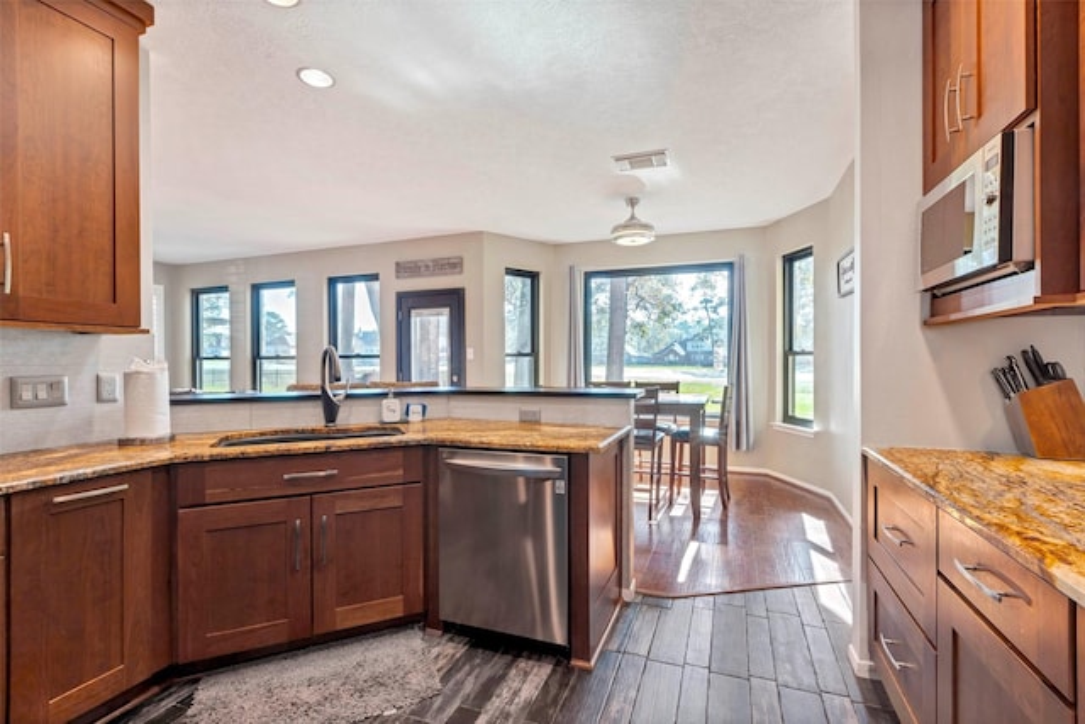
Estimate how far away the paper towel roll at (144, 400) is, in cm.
201.2
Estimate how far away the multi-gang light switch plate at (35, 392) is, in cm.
188.6
